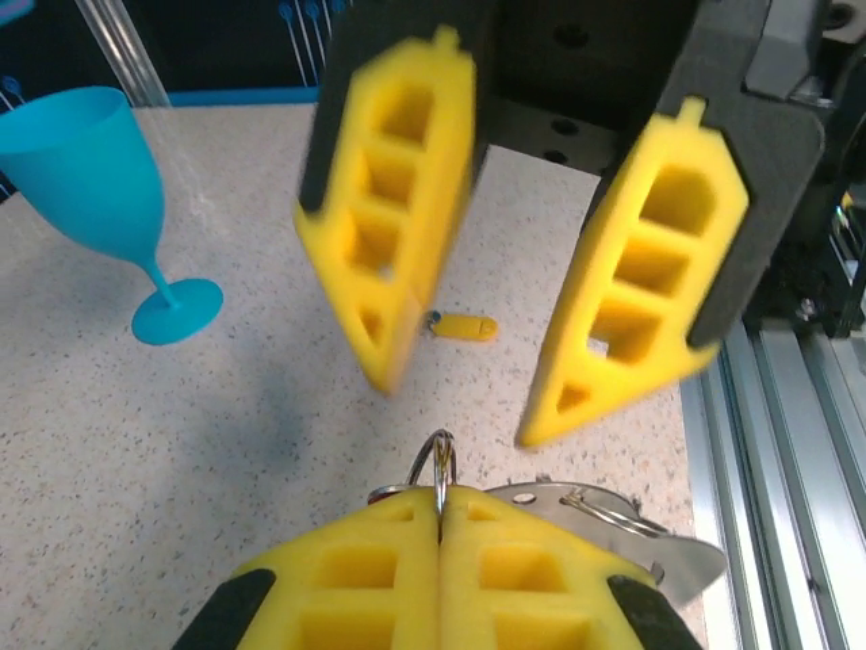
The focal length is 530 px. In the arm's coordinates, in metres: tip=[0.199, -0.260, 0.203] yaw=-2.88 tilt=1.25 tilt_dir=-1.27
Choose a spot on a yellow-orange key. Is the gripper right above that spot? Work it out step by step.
Yellow-orange key: pixel (463, 327)
Spot straight below the gripper: below the picture
Error right in the picture: about -0.006 m
Error up in the picture: about 0.223 m
Picture right, in the arm's axes = (cos(yaw), sin(yaw)) = (cos(-2.88), sin(-2.88)) = (-0.966, -0.259)
Picture up, in the arm's axes = (-sin(yaw), cos(yaw)) = (0.259, -0.966)
Move = error right * picture right + error up * picture up = -0.006 * (-0.966, -0.259) + 0.223 * (0.259, -0.966) = (0.064, -0.214) m
New position = tip + move = (0.199, -0.260) + (0.064, -0.214) = (0.263, -0.474) m
Length of the move = sqrt(0.064^2 + (-0.214)^2) = 0.223 m
Lined up (within 0.02 m)? 0.223 >= 0.02, so no
